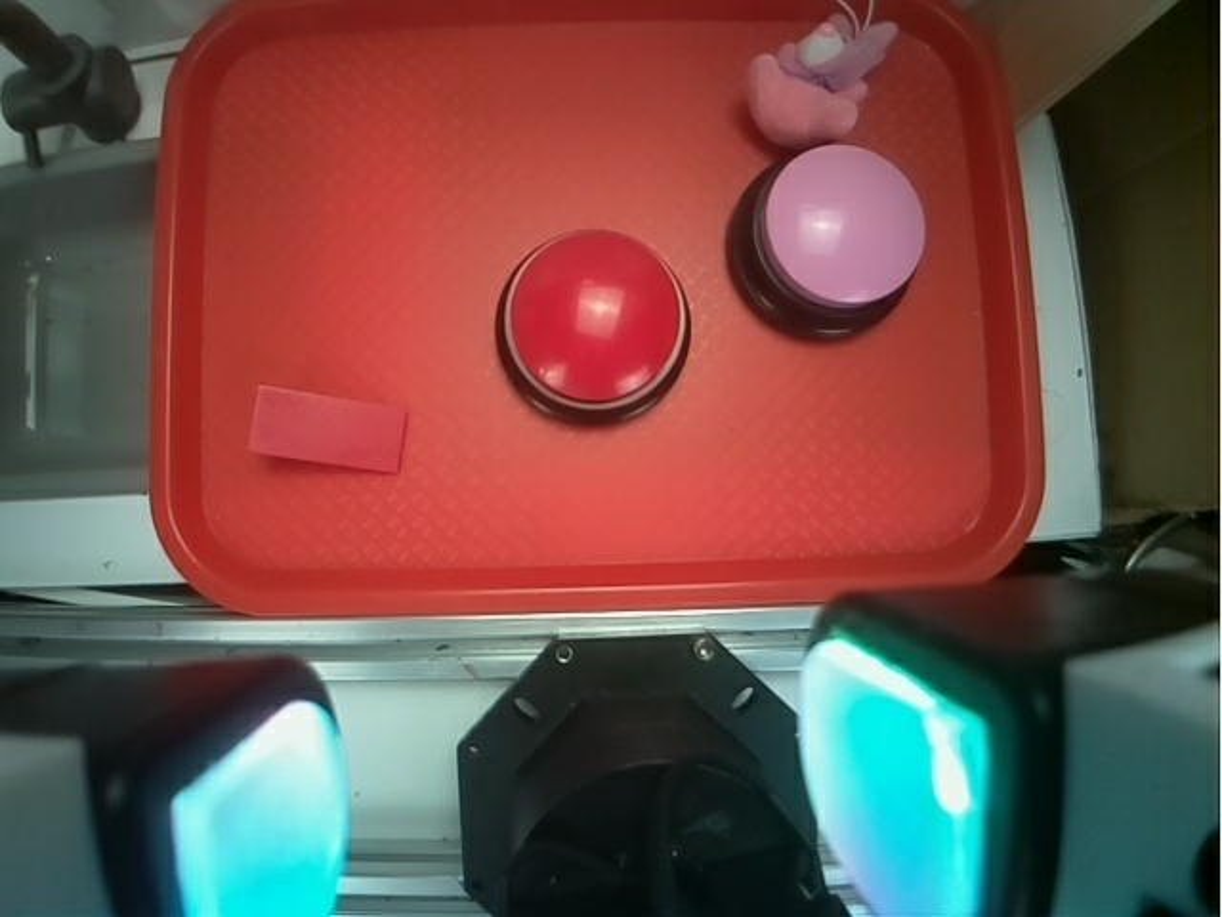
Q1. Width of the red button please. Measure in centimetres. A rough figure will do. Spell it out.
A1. Eight centimetres

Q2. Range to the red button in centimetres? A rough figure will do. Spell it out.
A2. Twenty-six centimetres

